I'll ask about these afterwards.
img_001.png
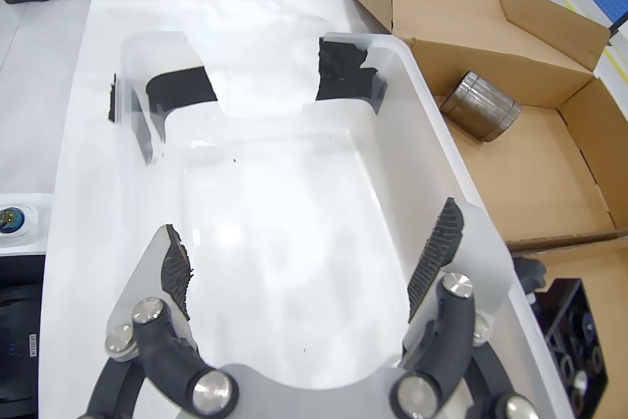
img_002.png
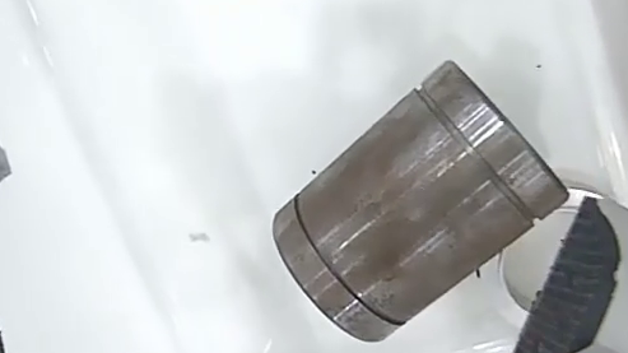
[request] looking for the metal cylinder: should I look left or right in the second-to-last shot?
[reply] Right.
